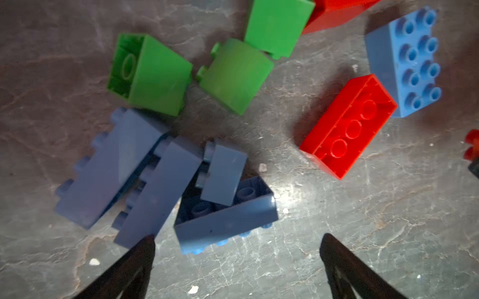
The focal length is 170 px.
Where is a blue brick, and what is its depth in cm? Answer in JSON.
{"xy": [401, 45], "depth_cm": 11.6}
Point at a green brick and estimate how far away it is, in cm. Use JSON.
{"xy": [150, 75], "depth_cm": 8.5}
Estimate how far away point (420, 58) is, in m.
0.120
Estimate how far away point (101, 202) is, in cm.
8.9
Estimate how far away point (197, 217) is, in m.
0.100
